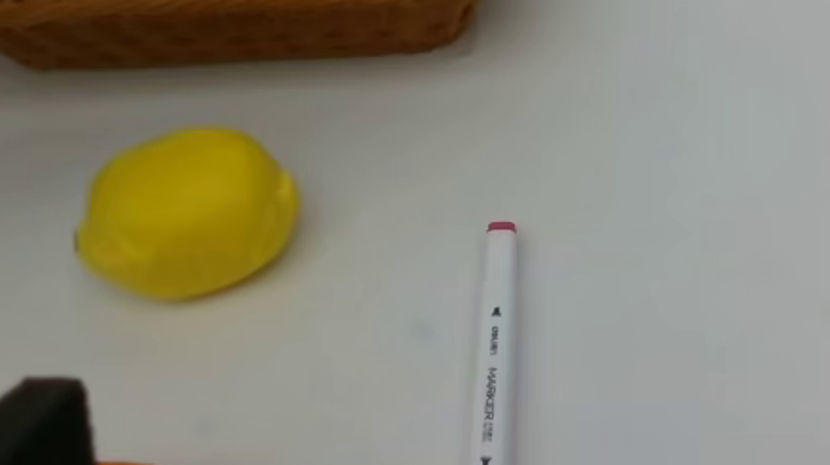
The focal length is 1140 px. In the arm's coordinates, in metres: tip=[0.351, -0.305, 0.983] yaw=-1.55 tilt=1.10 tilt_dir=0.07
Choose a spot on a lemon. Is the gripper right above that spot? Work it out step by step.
Lemon: at (192, 211)
Where the gripper would land: below the image
Gap right in the image ≈ -0.128 m
Gap up in the image ≈ 0.207 m
Image right, in the arm's axes = (cos(yaw), sin(yaw)) = (cos(-1.55), sin(-1.55)) = (0.021, -1.000)
Image up, in the arm's axes = (-sin(yaw), cos(yaw)) = (1.000, 0.021)
Move = gap right × image right + gap up × image up = -0.128 × (0.021, -1.000) + 0.207 × (1.000, 0.021) = (0.204, 0.132) m
New position = tip + move = (0.351, -0.305) + (0.204, 0.132) = (0.555, -0.173) m
Length of the move = √(0.204² + 0.132²) = 0.243 m
Lined up (within 0.02 m)? 0.243 ≥ 0.02, so no
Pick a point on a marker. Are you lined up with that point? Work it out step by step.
Marker: at (492, 386)
Where the gripper would land: below the image
Gap right in the image ≈ -0.019 m
Gap up in the image ≈ 0.145 m
Image right, in the arm's axes = (cos(yaw), sin(yaw)) = (cos(-1.55), sin(-1.55)) = (0.021, -1.000)
Image up, in the arm's axes = (-sin(yaw), cos(yaw)) = (1.000, 0.021)
Move = gap right × image right + gap up × image up = -0.019 × (0.021, -1.000) + 0.145 × (1.000, 0.021) = (0.145, 0.022) m
New position = tip + move = (0.351, -0.305) + (0.145, 0.022) = (0.496, -0.283) m
Length of the move = √(0.145² + 0.022²) = 0.147 m
Lined up (within 0.02 m)? 0.147 ≥ 0.02, so no
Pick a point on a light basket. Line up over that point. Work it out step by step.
Light basket: at (230, 6)
Where the gripper would land: below the image
Gap right in the image ≈ -0.125 m
Gap up in the image ≈ 0.318 m
Image right, in the arm's axes = (cos(yaw), sin(yaw)) = (cos(-1.55), sin(-1.55)) = (0.021, -1.000)
Image up, in the arm's axes = (-sin(yaw), cos(yaw)) = (1.000, 0.021)
Move = gap right × image right + gap up × image up = -0.125 × (0.021, -1.000) + 0.318 × (1.000, 0.021) = (0.315, 0.132) m
New position = tip + move = (0.351, -0.305) + (0.315, 0.132) = (0.666, -0.173) m
Length of the move = √(0.315² + 0.132²) = 0.342 m
Lined up before moving (within 0.02 m)? 0.342 ≥ 0.02, so no
